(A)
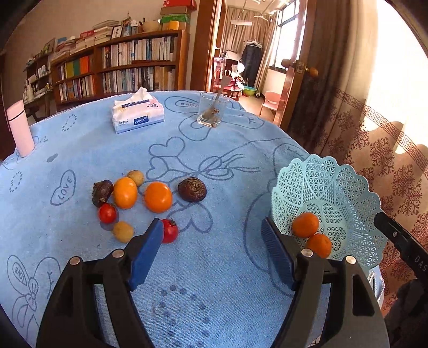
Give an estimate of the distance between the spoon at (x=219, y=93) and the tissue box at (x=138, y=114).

8.3 in

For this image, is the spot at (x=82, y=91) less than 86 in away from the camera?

yes

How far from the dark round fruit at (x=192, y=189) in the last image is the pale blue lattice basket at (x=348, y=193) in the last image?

10.8 in

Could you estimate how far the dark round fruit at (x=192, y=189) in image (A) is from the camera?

8.8 in

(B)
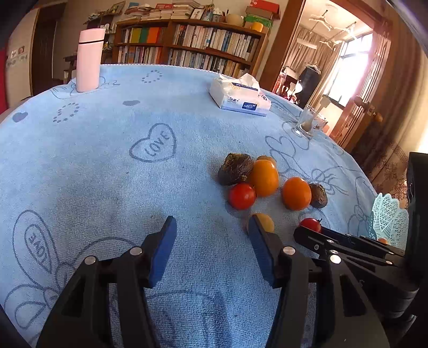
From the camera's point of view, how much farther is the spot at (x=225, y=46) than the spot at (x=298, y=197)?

32.0 in

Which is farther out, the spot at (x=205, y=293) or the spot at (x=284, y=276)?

the spot at (x=205, y=293)

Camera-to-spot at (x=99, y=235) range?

4.1 in

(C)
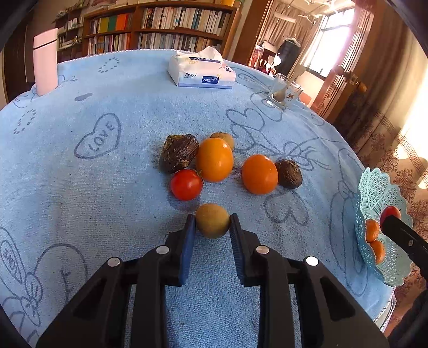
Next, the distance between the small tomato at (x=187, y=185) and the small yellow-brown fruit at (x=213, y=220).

1.5 in

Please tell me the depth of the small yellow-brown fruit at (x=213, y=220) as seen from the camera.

4.4 in

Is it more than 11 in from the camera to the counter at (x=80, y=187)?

no

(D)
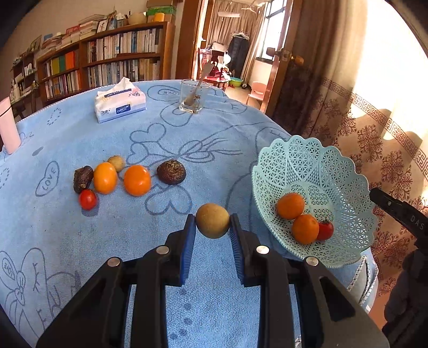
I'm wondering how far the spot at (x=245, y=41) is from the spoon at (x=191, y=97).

177.6 in

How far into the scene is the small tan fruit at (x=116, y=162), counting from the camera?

8.3 in

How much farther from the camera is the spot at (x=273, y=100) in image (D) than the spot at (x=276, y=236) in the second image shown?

23.2 in

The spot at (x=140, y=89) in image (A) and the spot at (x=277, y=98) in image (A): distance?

111.3 in

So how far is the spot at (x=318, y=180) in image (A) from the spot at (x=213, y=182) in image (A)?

7.4 in

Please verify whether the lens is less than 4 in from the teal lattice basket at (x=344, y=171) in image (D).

no

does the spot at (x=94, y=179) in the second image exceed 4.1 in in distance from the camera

yes

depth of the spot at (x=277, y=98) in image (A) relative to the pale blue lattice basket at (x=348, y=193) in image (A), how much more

91.7 in

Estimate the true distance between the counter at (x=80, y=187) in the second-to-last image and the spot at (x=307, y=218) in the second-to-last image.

9.5 in

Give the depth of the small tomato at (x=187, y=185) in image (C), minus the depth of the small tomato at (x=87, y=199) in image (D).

-1.2 in

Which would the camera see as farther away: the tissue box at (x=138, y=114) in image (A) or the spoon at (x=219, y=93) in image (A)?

the spoon

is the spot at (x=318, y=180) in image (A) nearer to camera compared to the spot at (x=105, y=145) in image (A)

yes

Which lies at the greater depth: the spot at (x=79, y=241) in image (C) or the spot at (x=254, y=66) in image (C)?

the spot at (x=254, y=66) in image (C)

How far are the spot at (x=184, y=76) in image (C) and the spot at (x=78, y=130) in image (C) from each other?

7.9 in

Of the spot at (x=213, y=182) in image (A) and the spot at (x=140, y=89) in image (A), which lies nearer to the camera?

the spot at (x=213, y=182) in image (A)

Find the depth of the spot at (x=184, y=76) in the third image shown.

10.0 in

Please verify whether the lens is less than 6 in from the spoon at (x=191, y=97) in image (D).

no

